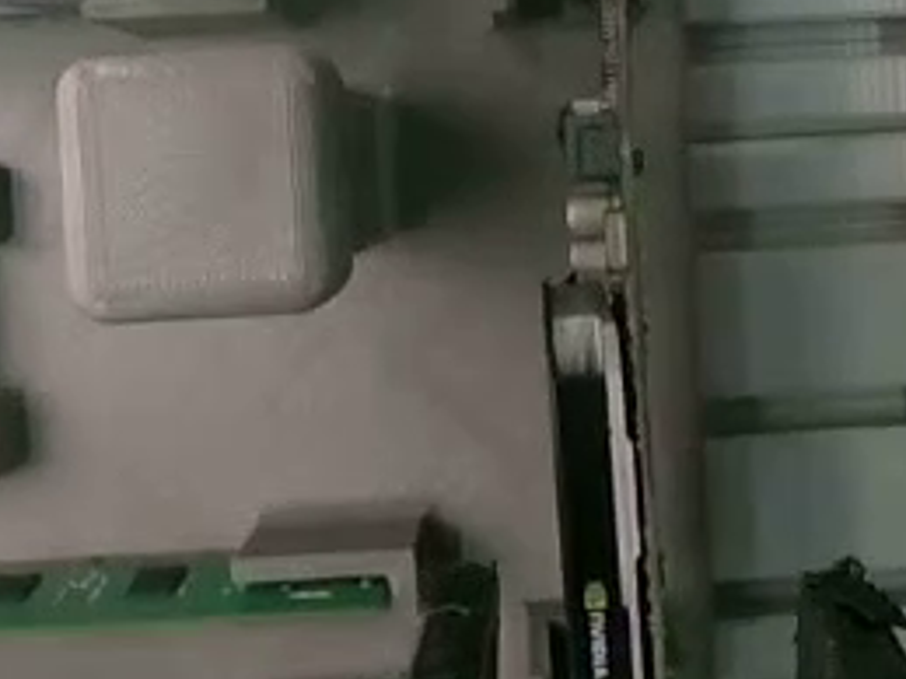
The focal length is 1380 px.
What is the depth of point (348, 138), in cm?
16.7
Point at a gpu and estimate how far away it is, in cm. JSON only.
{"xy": [603, 519], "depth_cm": 21.4}
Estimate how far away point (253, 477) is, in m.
0.287
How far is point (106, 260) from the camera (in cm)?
14.6
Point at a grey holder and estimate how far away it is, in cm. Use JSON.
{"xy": [194, 187], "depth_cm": 14.5}
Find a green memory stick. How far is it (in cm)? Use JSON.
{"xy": [33, 596], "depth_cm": 26.8}
